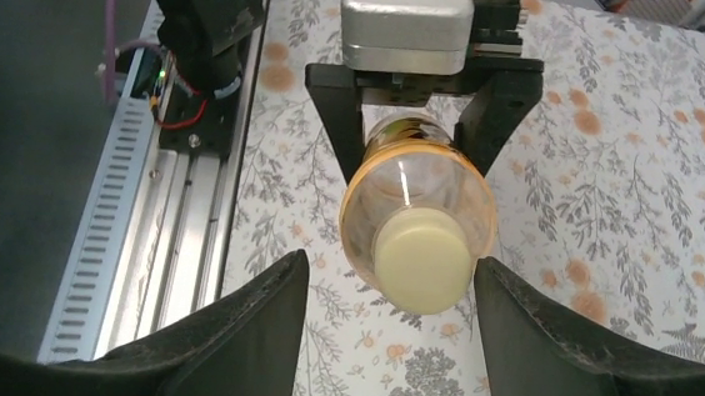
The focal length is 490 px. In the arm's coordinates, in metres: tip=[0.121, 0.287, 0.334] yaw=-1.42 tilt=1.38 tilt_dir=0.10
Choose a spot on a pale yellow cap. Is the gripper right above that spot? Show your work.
Pale yellow cap: at (423, 262)
Where the gripper would land: (390, 266)
Offset right in the picture: about 0.009 m
Offset up in the picture: about 0.000 m
Picture right, in the arm's axes = (cos(yaw), sin(yaw)) = (cos(-1.42), sin(-1.42)) = (0.150, -0.989)
Picture up, in the arm's axes = (-sin(yaw), cos(yaw)) = (0.989, 0.150)
Move = offset right * picture right + offset up * picture up = 0.009 * (0.150, -0.989) + 0.000 * (0.989, 0.150) = (0.001, -0.009) m
Target = tip + move = (0.121, 0.287) + (0.001, -0.009) = (0.122, 0.278) m
Distance to move = sqrt(0.001^2 + (-0.009)^2) = 0.009 m
Lined up (within 0.02 m)? 0.009 < 0.02, so yes
